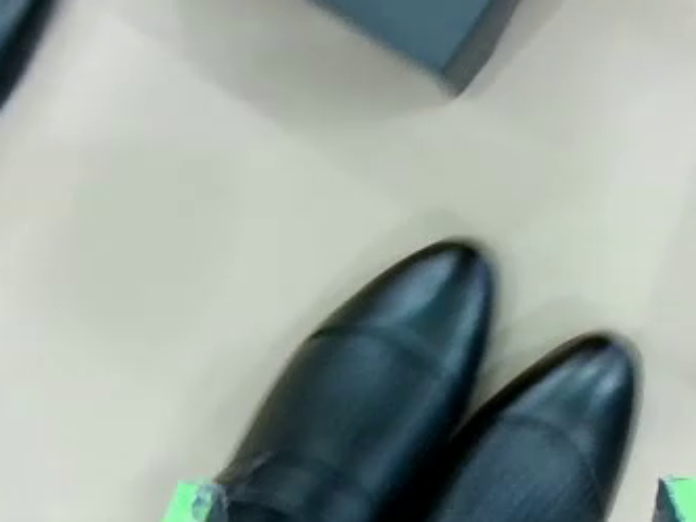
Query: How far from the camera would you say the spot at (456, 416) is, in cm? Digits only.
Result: 34.8
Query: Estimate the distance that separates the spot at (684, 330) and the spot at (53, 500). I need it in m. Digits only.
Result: 0.361
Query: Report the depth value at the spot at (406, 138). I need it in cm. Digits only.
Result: 41.2
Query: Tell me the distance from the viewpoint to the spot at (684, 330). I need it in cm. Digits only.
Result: 37.6
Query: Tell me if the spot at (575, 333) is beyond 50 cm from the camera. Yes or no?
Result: no
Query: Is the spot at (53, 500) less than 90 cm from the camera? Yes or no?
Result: yes
